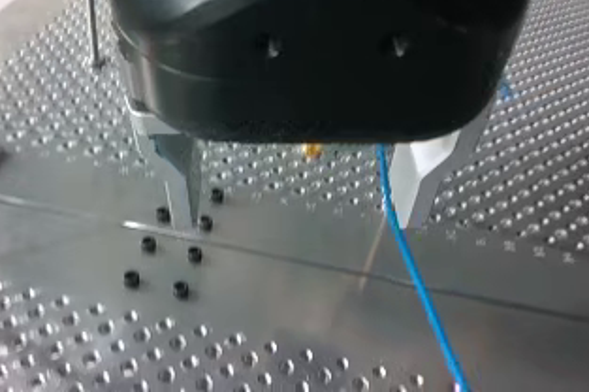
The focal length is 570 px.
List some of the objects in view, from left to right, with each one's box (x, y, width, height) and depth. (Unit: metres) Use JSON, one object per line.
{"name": "black bolt", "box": [124, 270, 17, 18], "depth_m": 0.338}
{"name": "black bolt", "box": [141, 236, 15, 18], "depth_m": 0.364}
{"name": "black bolt", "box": [156, 207, 15, 17], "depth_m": 0.383}
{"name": "black bolt", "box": [173, 281, 17, 19], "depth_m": 0.334}

